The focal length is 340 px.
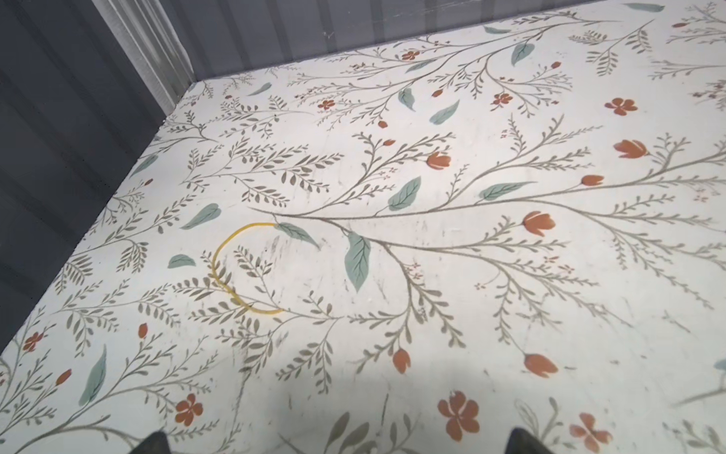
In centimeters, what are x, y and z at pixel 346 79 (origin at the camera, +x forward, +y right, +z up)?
(33.2, -1.7, 12.9)

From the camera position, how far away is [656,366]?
5.40 inches

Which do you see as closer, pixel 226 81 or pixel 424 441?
pixel 424 441

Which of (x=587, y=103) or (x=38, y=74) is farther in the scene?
(x=38, y=74)

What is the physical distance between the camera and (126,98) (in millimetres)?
381

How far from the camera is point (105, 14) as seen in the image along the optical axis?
0.361m

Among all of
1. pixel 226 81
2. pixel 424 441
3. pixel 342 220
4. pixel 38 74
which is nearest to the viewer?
pixel 424 441

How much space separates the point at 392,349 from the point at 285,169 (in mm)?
159

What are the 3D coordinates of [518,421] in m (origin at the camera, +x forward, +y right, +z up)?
(0.132, 0.060, -0.072)

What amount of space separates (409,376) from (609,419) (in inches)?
2.92

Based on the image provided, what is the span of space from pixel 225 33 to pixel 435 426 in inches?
17.85

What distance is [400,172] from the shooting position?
0.235 metres

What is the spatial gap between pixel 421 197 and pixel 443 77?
0.132 m

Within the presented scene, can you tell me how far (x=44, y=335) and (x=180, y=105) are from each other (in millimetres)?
259

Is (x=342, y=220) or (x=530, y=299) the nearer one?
(x=530, y=299)

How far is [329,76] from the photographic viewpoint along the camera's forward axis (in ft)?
1.127

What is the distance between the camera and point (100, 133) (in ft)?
1.126

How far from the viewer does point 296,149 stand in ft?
0.906

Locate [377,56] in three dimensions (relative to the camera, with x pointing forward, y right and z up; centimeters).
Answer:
(34.9, 1.2, 15.5)

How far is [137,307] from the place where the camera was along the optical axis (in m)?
0.202

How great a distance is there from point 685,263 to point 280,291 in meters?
0.195

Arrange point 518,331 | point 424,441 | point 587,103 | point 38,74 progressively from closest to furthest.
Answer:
point 424,441 → point 518,331 → point 587,103 → point 38,74

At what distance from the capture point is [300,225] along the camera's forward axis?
0.726 feet
